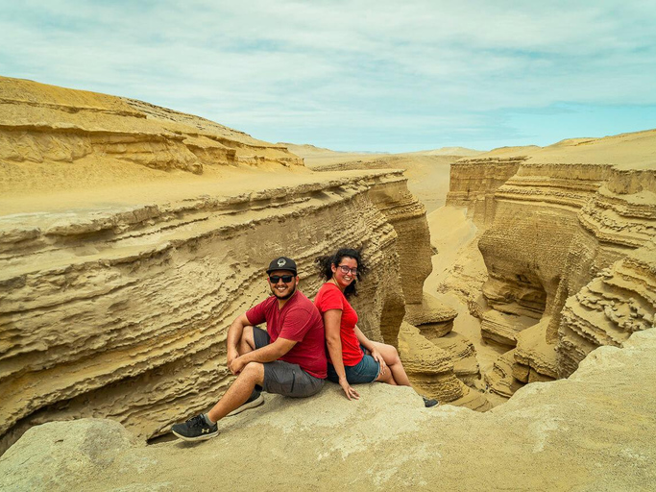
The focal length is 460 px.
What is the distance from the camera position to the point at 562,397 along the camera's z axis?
10.1 feet

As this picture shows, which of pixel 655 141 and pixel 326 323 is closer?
pixel 326 323

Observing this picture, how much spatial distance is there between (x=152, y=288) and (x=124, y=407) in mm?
1058

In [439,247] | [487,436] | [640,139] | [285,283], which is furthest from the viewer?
[439,247]

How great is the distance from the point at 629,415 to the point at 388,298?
7427mm

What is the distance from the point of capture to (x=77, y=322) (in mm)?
3684

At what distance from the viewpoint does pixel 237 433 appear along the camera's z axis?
3.08 metres

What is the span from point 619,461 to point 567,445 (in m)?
0.25

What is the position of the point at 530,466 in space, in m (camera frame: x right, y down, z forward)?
(1.04, 1.14, 2.38)

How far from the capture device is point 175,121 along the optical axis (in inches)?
506

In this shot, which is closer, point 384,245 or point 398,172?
point 384,245

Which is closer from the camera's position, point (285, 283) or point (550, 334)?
point (285, 283)

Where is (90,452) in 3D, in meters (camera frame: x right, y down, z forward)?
(-1.41, 1.23, 2.73)

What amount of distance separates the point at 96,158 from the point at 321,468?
6555 mm

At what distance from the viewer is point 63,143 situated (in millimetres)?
6876

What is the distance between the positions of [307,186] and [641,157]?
9.05 meters

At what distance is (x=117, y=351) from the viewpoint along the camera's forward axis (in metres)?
3.96

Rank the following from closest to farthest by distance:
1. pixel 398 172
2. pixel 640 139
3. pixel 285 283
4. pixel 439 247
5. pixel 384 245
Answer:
1. pixel 285 283
2. pixel 384 245
3. pixel 398 172
4. pixel 640 139
5. pixel 439 247

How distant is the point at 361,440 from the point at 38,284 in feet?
8.93

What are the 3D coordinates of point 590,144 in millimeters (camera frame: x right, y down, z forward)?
(10639, -4113, 18774)

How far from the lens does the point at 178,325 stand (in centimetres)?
432

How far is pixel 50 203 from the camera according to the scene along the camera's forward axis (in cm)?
516

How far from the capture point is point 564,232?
40.1 feet
